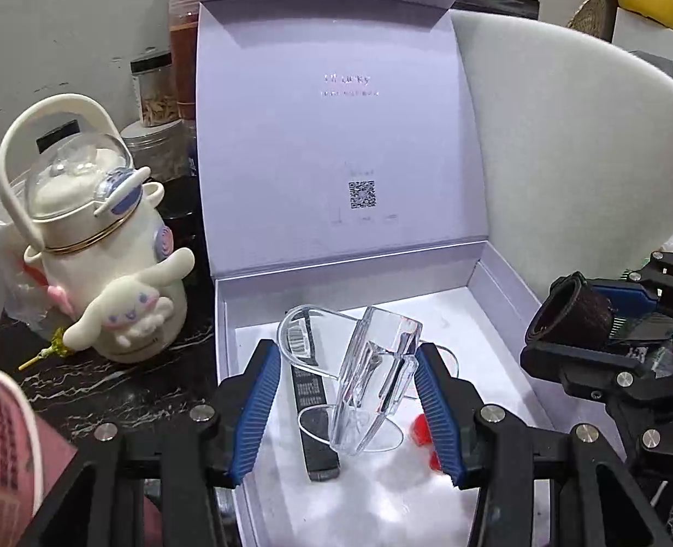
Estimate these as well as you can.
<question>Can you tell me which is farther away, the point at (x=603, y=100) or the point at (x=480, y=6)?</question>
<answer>point at (x=480, y=6)</answer>
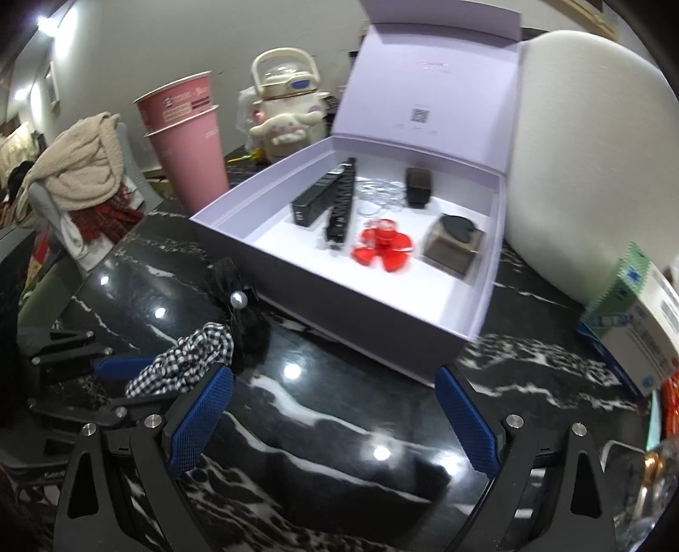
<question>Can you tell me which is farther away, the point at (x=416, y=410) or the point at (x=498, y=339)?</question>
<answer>point at (x=498, y=339)</answer>
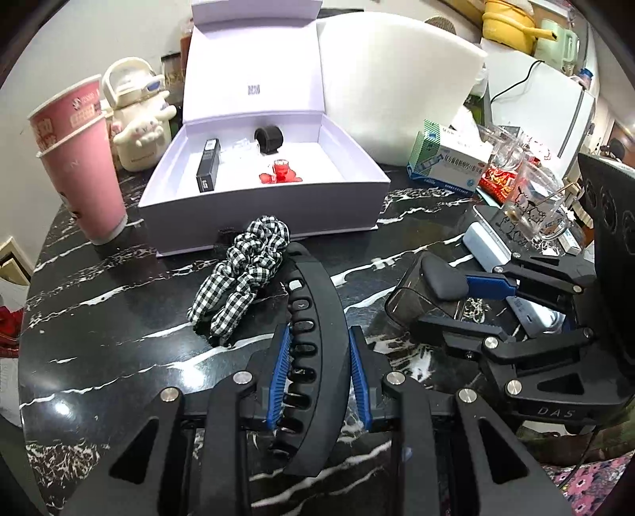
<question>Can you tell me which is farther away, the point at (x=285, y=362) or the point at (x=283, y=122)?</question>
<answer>point at (x=283, y=122)</answer>
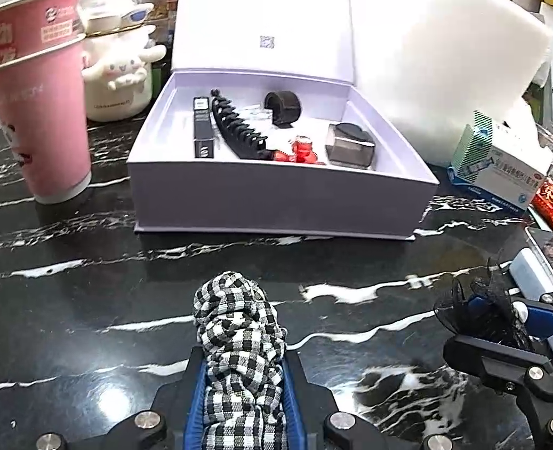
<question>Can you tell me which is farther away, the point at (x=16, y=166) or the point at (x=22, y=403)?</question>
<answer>point at (x=16, y=166)</answer>
